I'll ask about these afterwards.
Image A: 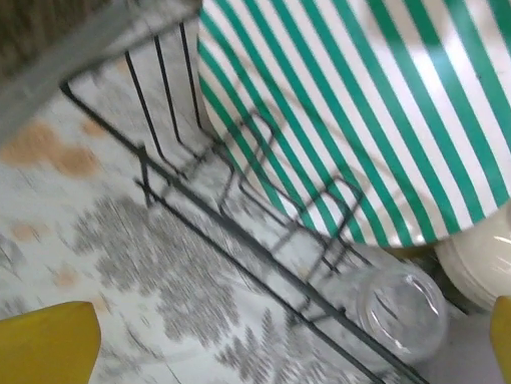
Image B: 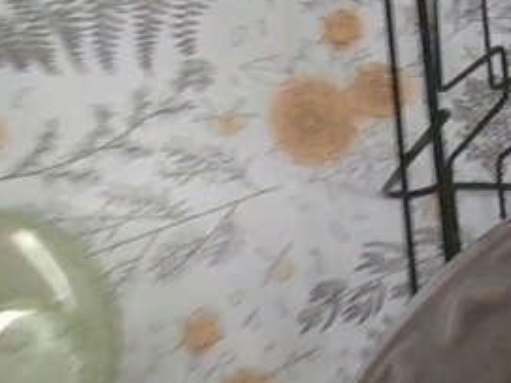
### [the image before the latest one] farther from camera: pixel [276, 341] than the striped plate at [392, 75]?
Yes

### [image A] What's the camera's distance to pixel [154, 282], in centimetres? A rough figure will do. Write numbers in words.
Thirty centimetres

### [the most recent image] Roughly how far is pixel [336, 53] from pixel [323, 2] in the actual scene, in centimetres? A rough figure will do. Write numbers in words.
Three centimetres

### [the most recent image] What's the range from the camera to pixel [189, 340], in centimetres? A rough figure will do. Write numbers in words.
Thirty-three centimetres

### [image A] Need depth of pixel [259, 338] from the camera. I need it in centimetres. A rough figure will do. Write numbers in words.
Thirty centimetres

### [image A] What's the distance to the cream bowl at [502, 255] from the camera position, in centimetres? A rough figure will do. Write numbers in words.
Thirty centimetres

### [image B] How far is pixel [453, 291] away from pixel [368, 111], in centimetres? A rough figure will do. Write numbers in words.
Thirty-one centimetres

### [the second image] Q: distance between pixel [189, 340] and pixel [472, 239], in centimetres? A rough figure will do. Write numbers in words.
Fifteen centimetres

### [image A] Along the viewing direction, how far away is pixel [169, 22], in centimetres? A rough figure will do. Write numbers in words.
Forty-five centimetres

